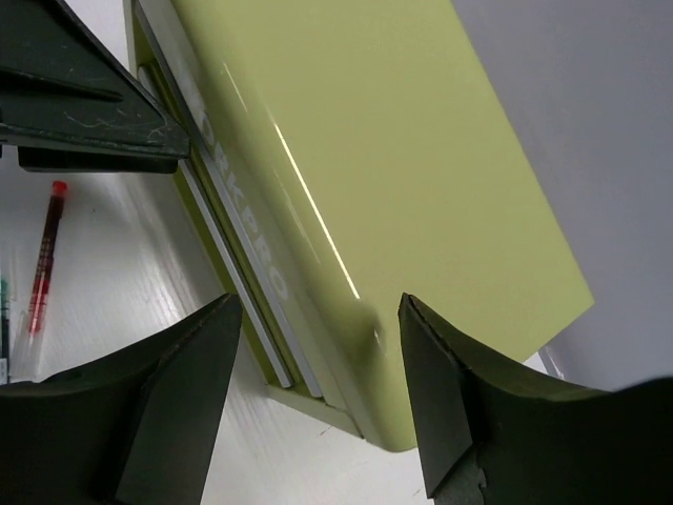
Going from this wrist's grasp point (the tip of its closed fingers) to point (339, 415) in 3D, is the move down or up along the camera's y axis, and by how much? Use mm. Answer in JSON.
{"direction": "down", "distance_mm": 61}

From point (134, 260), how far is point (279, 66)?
0.219 m

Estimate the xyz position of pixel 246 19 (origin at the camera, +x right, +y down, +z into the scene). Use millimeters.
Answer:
(-38, -100, 170)

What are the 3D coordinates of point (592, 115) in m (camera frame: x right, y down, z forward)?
(0.222, -0.124, 0.353)

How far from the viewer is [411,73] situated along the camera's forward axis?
199 mm

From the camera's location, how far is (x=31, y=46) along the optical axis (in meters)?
0.158

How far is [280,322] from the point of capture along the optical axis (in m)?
0.229

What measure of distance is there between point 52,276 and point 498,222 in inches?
12.09

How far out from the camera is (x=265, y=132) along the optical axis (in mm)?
168

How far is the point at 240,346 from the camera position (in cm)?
34.3

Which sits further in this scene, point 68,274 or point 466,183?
point 68,274

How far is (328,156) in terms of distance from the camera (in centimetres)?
17.4

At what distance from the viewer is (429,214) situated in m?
0.187

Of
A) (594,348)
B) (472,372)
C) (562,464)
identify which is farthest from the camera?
(594,348)

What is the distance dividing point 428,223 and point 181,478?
13.7 cm

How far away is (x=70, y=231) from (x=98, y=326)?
7.5 centimetres

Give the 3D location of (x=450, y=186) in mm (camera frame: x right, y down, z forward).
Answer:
(54, -34, 195)

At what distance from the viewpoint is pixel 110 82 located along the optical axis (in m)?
0.176

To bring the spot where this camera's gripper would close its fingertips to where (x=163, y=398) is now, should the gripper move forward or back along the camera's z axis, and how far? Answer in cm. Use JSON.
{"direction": "back", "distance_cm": 6.4}

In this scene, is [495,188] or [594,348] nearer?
[495,188]

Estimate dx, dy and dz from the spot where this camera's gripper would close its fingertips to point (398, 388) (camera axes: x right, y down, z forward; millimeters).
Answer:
(31, 36, 16)

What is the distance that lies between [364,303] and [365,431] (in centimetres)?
6.1

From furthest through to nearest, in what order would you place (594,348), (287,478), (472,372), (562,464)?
(594,348)
(287,478)
(472,372)
(562,464)

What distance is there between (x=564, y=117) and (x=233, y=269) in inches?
12.77

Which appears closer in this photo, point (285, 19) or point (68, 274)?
point (285, 19)

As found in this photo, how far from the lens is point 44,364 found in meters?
0.288

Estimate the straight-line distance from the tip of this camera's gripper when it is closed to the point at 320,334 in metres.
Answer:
0.036
